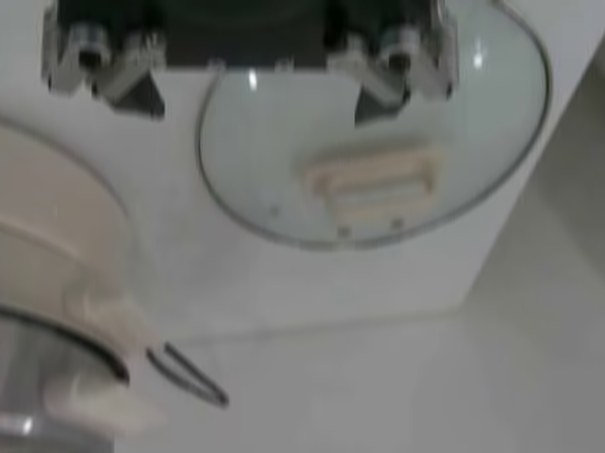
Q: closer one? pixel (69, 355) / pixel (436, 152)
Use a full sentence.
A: Of the two, pixel (69, 355) and pixel (436, 152), the one nearest the camera is pixel (69, 355).
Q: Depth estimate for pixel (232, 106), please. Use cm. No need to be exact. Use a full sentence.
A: Pixel (232, 106) lies at roughly 35 centimeters from the camera.
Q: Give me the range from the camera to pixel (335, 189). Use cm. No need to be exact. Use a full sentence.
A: The estimated depth of pixel (335, 189) from the camera is 37 centimeters.
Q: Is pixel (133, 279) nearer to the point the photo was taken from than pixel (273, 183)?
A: No
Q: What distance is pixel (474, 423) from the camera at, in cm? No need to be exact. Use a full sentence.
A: Relative to the camera, pixel (474, 423) sits at a depth of 58 centimeters.
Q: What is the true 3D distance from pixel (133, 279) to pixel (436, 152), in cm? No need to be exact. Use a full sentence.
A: The distance of pixel (133, 279) from pixel (436, 152) is about 35 centimeters.
